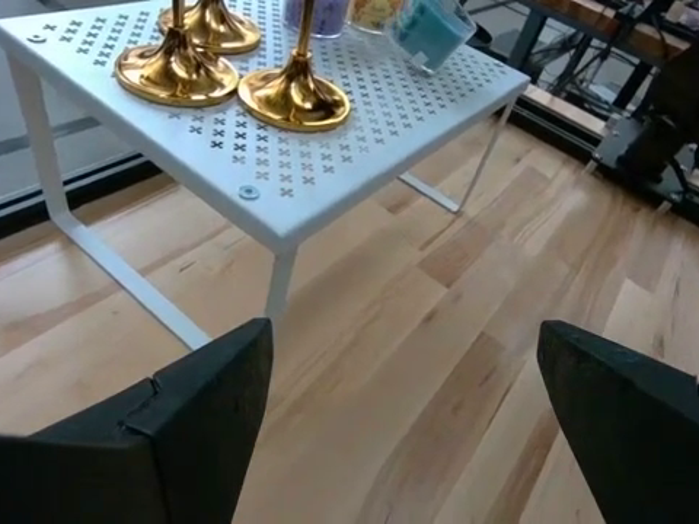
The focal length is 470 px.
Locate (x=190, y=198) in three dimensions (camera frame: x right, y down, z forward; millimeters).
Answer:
(-154, -61, 462)

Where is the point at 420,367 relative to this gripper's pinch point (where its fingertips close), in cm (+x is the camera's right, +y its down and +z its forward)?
(4.3, 6.5, 26.7)

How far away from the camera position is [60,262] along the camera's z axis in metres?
0.376

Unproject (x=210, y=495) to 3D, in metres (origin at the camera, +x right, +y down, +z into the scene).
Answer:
(-0.023, 0.038, 0.078)

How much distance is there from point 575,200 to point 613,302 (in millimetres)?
189

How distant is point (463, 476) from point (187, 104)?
0.296 meters

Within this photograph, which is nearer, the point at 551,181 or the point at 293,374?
the point at 293,374

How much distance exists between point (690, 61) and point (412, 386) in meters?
0.530

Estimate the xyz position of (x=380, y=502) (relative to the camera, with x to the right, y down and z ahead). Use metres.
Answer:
(0.020, 0.153, 0.297)

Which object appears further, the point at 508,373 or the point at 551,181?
the point at 551,181

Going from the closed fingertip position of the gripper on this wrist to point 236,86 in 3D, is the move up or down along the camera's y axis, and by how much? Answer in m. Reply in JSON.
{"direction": "up", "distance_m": 0.127}

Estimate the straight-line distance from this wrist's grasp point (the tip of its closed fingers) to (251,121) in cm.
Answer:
20.8

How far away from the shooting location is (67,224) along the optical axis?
1.329ft

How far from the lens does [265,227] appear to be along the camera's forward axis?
0.219 meters

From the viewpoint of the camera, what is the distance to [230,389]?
84mm

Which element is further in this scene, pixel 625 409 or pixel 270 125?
pixel 270 125

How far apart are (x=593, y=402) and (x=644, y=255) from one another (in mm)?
592

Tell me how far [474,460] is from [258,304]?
0.202m

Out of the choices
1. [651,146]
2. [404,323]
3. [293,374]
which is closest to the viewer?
[293,374]

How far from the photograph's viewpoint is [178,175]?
0.241 meters

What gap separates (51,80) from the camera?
277mm

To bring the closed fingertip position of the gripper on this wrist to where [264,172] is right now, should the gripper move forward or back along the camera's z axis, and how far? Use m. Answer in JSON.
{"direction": "forward", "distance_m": 0.136}

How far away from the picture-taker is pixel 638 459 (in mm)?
71

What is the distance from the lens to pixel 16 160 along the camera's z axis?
1.665m

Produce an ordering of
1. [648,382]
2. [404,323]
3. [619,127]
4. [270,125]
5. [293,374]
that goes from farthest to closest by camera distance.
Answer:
[619,127]
[404,323]
[293,374]
[270,125]
[648,382]

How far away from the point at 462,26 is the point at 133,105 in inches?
9.67

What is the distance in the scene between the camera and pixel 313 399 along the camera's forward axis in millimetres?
338
